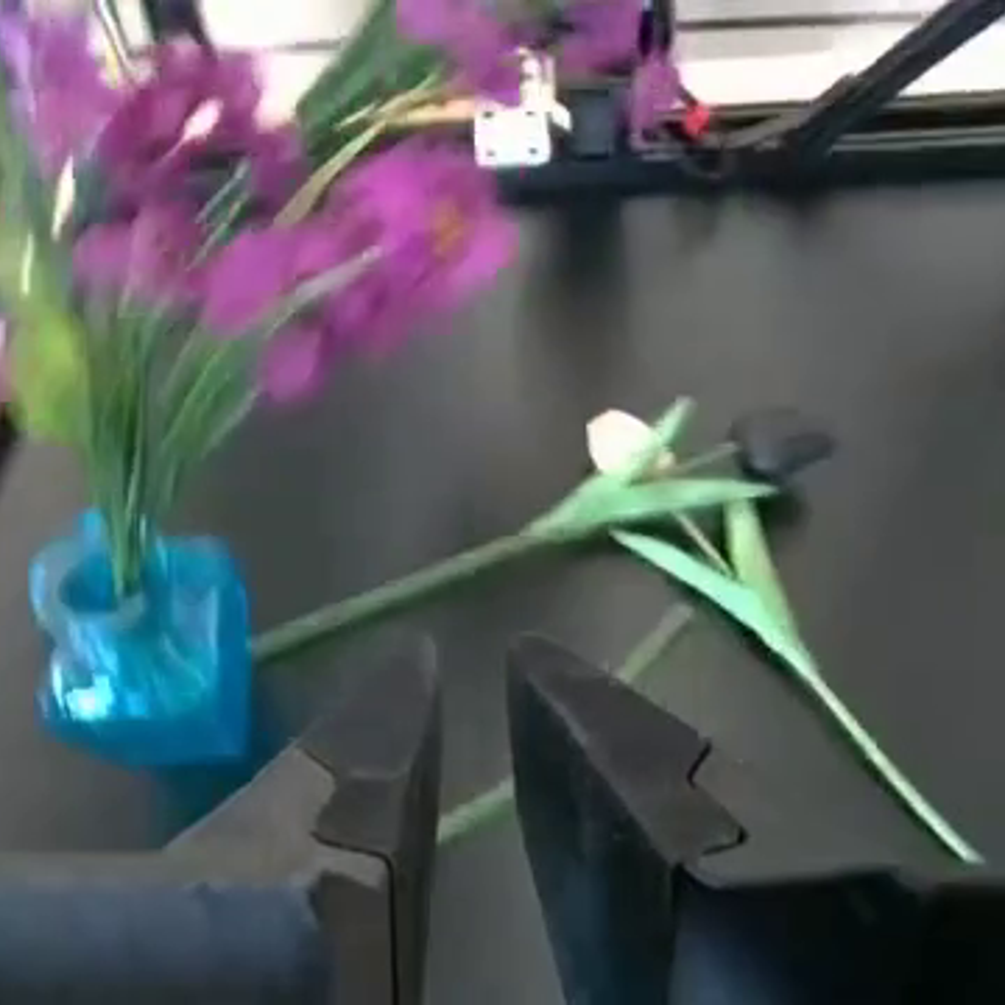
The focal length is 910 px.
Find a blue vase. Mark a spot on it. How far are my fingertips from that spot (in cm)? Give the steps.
Where the fingertips would meet: pixel (477, 669), depth ≈ 11.0 cm
Blue vase: pixel (146, 679), depth ≈ 30.7 cm
Ahead = object depth - fingertip depth = 30.7 - 11.0 = 19.7 cm
Right of the fingertips ≈ -9.4 cm
Down from the fingertips ≈ 3.8 cm
Distance = √(ahead² + right² + down²) = √(19.7² + (-9.4)² + 3.8²) = 22.2 cm
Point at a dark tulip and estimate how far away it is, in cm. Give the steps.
Location: (785, 445)
Edges: (759, 411), (800, 471)
Size in the image = √((800 - 759)² + (471 - 411)²) = 73 px
Real size ≈ 3.5 cm
Distance = focal length × real size / size in the image = 910 × 3.5 / 73 = 43.6 cm
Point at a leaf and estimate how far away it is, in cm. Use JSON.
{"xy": [749, 554], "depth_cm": 41.8}
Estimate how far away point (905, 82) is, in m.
0.572
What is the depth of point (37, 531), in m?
0.481
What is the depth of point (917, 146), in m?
0.606
